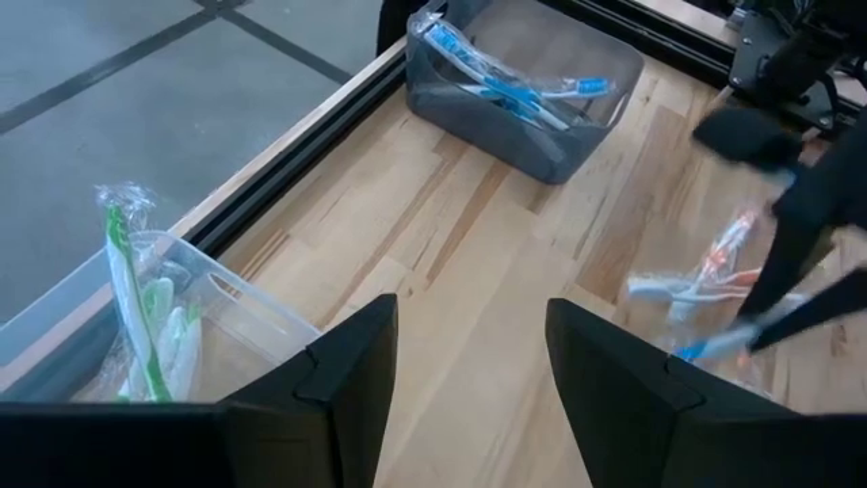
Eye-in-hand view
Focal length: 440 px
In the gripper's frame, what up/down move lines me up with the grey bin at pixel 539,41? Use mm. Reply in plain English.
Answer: For the arm to point straight at the grey bin at pixel 539,41, its up/down shift in the gripper's own frame is 103 millimetres up.
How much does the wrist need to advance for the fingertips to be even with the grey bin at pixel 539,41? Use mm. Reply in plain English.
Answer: The grey bin at pixel 539,41 lies ahead of the gripper tips, along the gripper axis, by 416 millimetres.
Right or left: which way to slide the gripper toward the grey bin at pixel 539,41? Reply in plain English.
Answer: Relative to the end effector, the grey bin at pixel 539,41 falls on the right.
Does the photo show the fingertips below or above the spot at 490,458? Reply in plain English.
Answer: The fingertips appear above the spot at 490,458 in the photo.
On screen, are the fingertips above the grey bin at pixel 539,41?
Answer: No.
